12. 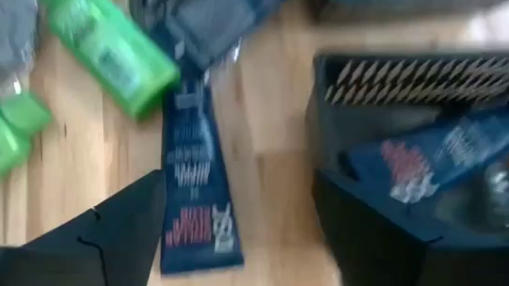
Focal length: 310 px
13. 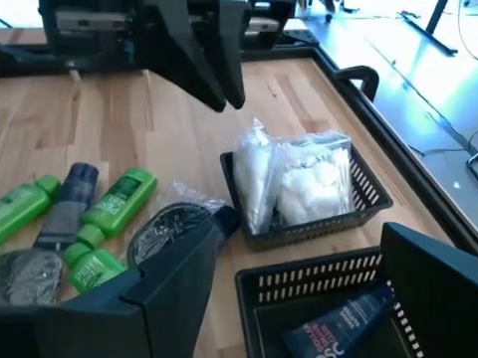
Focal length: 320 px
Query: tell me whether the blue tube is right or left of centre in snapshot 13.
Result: right
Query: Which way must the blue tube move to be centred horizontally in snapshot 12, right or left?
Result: left
